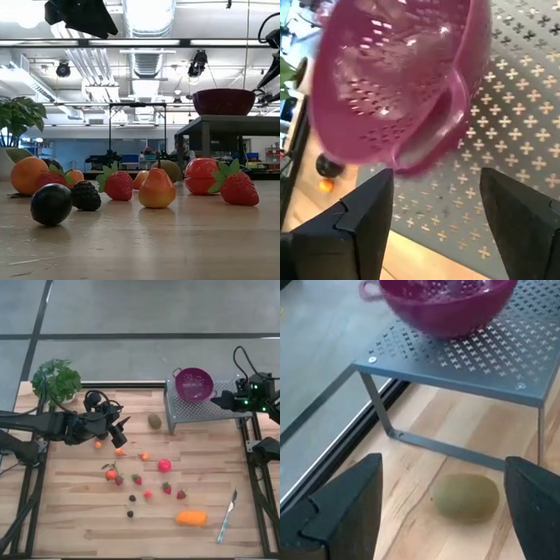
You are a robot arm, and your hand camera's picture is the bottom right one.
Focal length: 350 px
real distance the kiwi seen at (465,497) to pixel (302,324) - 2.529 metres
the kiwi seen at (465,497) depth (from camera) - 0.366 metres
distance from camera to pixel (302,324) - 2.582 metres
pixel (533,520) depth (from camera) - 0.088 metres
pixel (467,429) distance from lens - 0.482 metres
